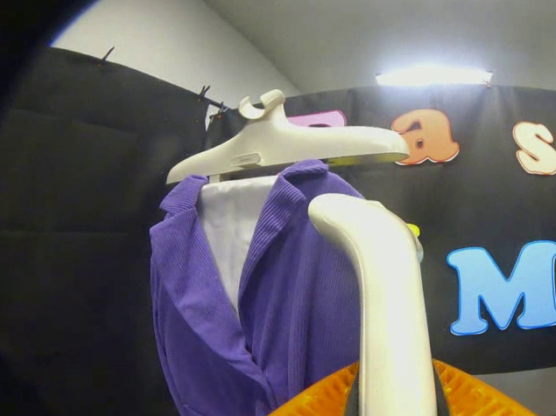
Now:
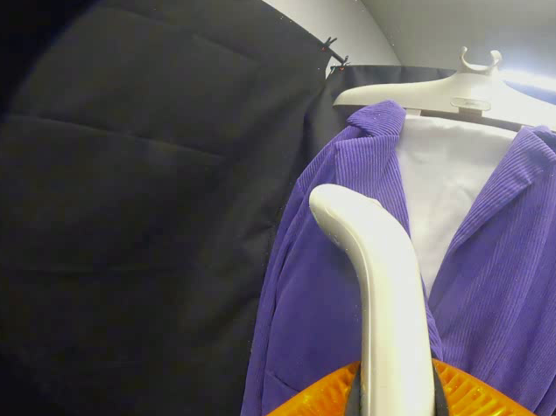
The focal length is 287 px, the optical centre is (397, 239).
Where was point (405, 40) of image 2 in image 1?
[293, 65]
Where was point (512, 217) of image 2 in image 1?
[276, 261]
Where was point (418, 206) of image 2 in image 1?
[222, 265]
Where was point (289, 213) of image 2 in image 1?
[153, 286]
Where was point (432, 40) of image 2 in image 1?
[317, 57]
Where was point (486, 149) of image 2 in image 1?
[258, 200]
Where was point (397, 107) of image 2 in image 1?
[194, 180]
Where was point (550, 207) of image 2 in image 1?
[305, 245]
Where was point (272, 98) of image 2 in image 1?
[157, 164]
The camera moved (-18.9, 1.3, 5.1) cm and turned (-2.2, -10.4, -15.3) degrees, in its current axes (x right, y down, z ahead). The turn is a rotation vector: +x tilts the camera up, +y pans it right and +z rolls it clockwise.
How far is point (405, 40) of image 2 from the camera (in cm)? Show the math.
Same point in image 1: (293, 65)
Lens distortion: too large to triangulate
Estimated depth ≈ 272.0 cm
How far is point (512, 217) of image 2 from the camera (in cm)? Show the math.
Same point in image 1: (276, 261)
Lens distortion: too large to triangulate
Estimated depth ≈ 26.0 cm
